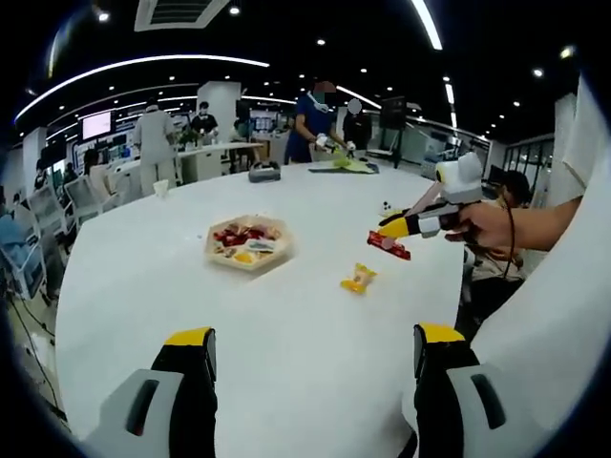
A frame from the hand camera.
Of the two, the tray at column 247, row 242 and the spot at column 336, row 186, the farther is the spot at column 336, row 186.
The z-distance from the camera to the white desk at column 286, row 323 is 0.292 m.
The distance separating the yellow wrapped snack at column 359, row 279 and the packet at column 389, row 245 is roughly 0.096 m.
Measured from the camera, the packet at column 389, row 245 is 0.314 m away.
